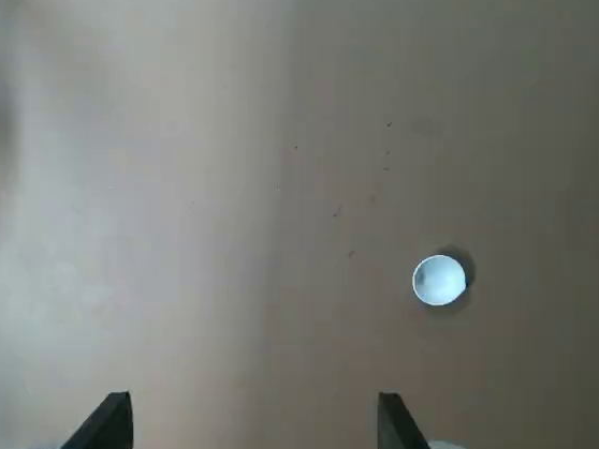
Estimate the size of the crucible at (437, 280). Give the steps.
Physical span ~ 6.9 cm
Edge pixels: (412, 280), (468, 280)
Apparent span = 468 - 412 = 56 px
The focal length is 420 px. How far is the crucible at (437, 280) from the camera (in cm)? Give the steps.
Distance from the camera = focal length * physical span / apparent span = 420 * 6.9 / 56 = 51.8 cm
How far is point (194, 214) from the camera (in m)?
0.564
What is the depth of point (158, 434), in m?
0.624
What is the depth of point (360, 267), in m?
0.558
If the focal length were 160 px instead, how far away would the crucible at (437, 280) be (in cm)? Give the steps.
Distance from the camera = focal length * physical span / apparent span = 160 * 6.9 / 56 = 19.7 cm
